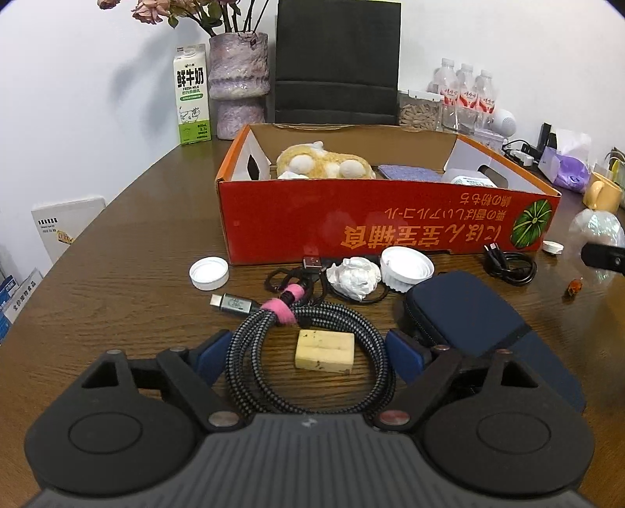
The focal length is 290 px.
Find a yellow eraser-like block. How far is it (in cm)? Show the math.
Location: (325, 350)
Endpoints: (296, 348), (354, 354)
Span in the image = √((354 − 296)² + (354 − 348)²) = 58 px
Actual span ≈ 3.2 cm
Distance = focal length × actual span ÷ span in the image = 290 × 3.2 ÷ 58 = 16.0 cm
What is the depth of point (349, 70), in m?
0.498
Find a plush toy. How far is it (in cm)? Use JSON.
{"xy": [324, 162], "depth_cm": 28.8}
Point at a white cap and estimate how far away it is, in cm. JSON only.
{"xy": [209, 272], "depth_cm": 20.8}
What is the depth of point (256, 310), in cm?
17.8
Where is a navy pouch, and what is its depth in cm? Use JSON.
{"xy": [481, 324], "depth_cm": 14.5}
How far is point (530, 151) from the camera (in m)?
0.633
